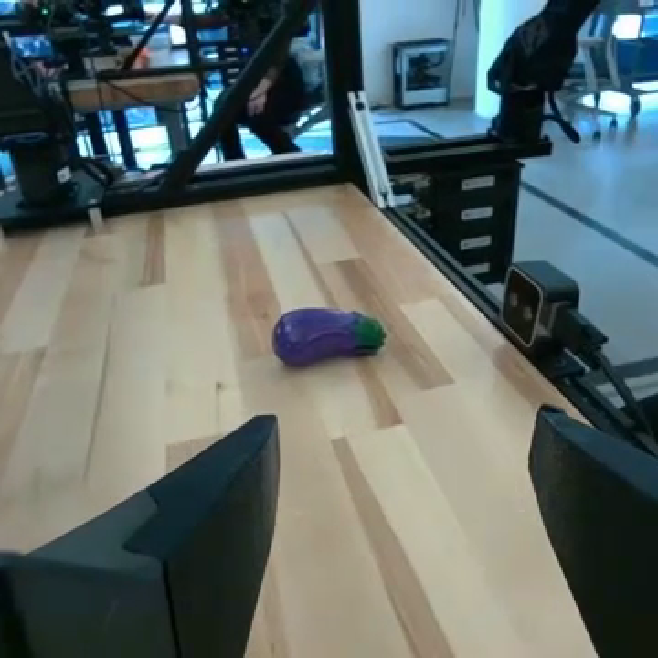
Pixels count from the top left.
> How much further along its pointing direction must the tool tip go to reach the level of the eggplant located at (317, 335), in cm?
approximately 27.7cm
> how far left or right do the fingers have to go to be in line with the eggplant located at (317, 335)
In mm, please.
31mm left
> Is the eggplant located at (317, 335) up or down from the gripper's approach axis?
down
